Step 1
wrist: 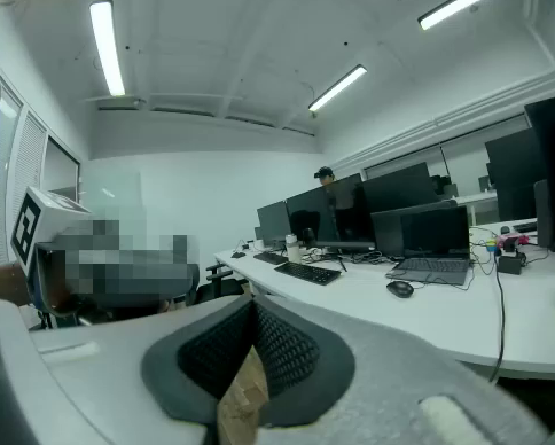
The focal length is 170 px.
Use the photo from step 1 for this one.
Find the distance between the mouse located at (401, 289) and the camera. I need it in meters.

about 0.52 metres

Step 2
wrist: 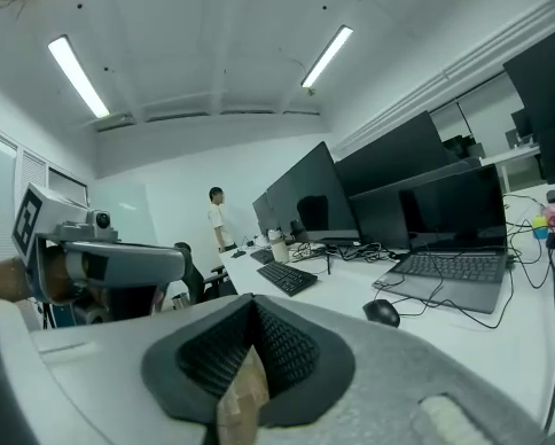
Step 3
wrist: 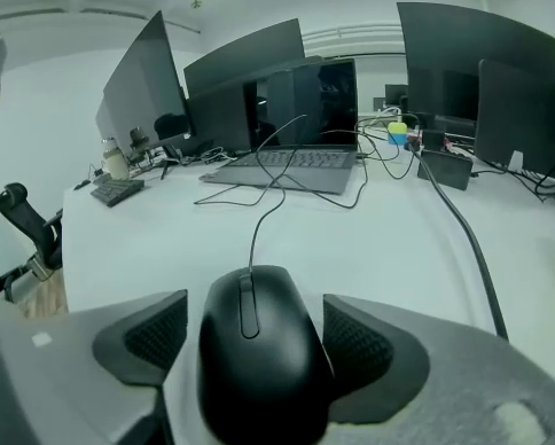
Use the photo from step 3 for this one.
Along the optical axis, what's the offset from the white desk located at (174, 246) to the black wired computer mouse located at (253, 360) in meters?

about -0.11 metres

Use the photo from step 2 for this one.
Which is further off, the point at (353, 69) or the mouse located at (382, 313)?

the point at (353, 69)

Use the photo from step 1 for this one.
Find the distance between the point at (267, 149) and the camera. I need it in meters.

about 3.65 metres

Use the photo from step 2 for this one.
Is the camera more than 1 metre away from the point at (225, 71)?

yep

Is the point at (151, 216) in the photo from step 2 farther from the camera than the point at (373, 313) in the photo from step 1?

yep

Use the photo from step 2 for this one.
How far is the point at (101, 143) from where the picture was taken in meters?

about 2.03 metres

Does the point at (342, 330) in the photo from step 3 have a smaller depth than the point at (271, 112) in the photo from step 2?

yep

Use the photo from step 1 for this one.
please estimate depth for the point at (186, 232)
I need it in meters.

about 2.54 metres

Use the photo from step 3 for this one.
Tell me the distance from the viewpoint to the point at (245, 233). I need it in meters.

about 0.19 metres

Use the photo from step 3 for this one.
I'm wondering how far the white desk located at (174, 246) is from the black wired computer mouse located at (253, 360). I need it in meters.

about 0.17 metres

